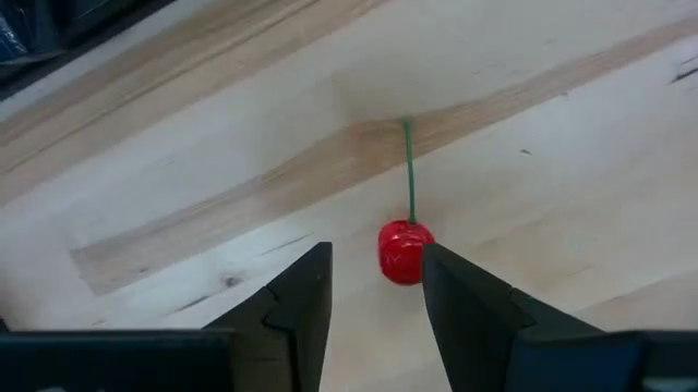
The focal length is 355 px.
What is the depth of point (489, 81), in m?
0.136
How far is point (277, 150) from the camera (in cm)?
14.3
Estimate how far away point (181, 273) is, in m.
0.157
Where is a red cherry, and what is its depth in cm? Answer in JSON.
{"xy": [402, 253], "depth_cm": 13.1}
